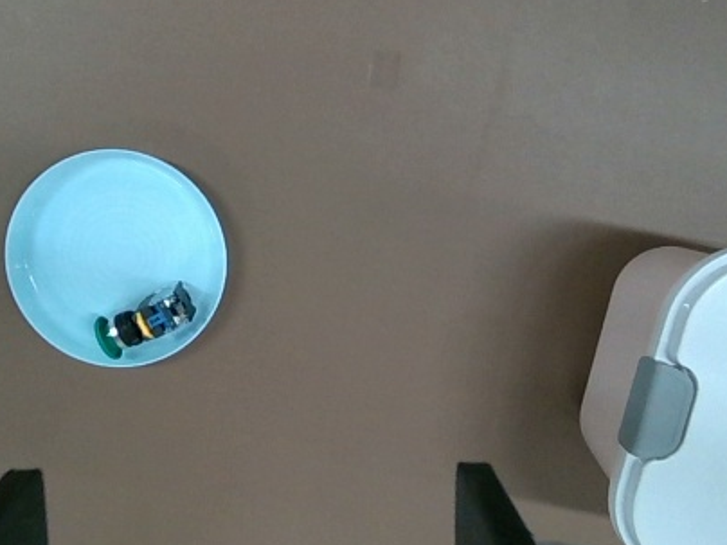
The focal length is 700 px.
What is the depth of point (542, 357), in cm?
60.6
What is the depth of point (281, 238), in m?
0.595
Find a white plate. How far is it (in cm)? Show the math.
Pixel: (110, 225)
Edge pixels: (6, 258), (225, 258)
Span in pixels = 225 - 6 = 219 px
Real span ≈ 18.6 cm
Distance from the camera = focal length · real span / span in pixels = 700 · 18.6 / 219 = 59.5 cm
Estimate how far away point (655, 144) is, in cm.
58.0
